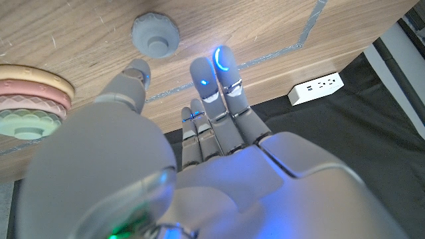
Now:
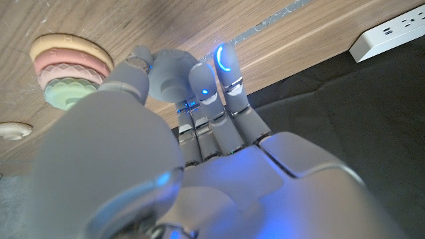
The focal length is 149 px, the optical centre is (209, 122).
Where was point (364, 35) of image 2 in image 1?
[295, 87]
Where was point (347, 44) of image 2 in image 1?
[286, 91]
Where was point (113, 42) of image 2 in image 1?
[78, 75]
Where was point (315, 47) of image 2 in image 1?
[262, 91]
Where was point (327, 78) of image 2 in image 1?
[272, 114]
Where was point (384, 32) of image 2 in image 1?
[307, 88]
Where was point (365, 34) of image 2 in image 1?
[296, 87]
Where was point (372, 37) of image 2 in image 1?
[300, 91]
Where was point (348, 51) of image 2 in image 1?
[287, 95]
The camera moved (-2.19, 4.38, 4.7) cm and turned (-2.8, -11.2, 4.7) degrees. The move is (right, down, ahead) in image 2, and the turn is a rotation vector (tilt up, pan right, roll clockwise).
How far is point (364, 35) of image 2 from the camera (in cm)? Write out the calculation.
In image 1: (295, 87)
Lens distortion: small, but non-square pixels can throw off triangulation
Depth ≈ 36.5 cm
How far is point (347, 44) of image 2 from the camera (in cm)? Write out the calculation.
In image 1: (286, 91)
Lens distortion: small, but non-square pixels can throw off triangulation
Depth ≈ 40.1 cm
